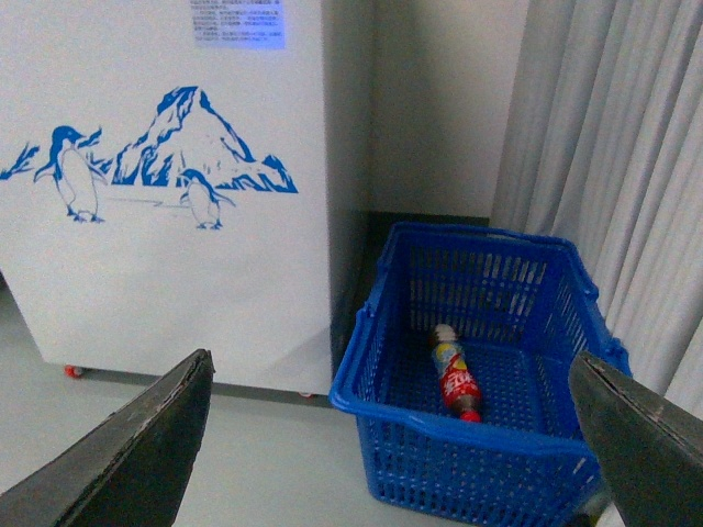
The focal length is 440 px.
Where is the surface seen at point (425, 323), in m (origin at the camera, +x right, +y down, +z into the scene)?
(0.146, 0.108, 0.866)

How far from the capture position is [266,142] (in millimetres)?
502

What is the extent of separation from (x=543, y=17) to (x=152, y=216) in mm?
690

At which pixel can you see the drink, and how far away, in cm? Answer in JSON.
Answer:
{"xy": [455, 373], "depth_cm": 74.5}

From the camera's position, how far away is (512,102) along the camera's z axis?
2.714ft

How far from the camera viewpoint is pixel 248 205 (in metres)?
0.548

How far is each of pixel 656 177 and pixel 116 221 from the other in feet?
2.105

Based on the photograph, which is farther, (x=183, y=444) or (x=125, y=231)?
(x=125, y=231)

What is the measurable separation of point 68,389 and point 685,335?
92.3 cm

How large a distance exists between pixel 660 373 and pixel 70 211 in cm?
73.9

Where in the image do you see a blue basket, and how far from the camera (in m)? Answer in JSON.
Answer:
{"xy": [482, 462], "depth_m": 0.512}

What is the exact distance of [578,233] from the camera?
69.1 cm

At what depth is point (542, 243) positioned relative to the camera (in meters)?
0.724

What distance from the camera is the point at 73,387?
781 mm

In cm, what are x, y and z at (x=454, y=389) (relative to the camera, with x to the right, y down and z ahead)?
(17.0, 20.0, 72.4)

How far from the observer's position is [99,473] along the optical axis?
0.210ft

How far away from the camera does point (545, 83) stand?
0.778 meters

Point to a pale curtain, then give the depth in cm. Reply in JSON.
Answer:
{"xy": [616, 166], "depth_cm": 51.5}

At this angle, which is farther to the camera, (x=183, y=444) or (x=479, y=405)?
(x=479, y=405)

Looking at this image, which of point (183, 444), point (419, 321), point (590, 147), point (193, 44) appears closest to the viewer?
point (183, 444)
